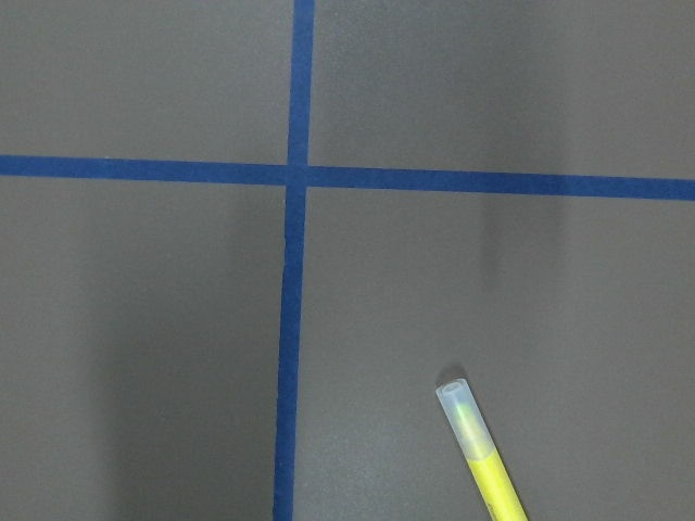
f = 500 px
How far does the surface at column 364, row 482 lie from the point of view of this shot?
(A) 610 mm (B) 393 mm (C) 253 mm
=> C
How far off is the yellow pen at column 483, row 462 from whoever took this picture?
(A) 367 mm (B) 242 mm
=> B
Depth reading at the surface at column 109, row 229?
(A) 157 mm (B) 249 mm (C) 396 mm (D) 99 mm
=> B
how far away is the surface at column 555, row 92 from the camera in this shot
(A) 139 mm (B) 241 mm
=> B
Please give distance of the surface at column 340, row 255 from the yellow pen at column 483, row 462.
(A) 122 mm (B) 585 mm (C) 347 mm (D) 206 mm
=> A
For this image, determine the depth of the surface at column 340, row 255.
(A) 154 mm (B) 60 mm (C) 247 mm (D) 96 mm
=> C
